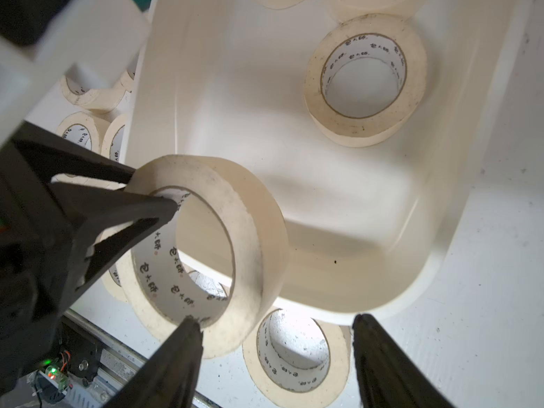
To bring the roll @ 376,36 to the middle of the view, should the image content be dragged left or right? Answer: left
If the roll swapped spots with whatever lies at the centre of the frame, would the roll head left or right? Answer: left
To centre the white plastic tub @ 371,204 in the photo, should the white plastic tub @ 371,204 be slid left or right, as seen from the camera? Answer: left
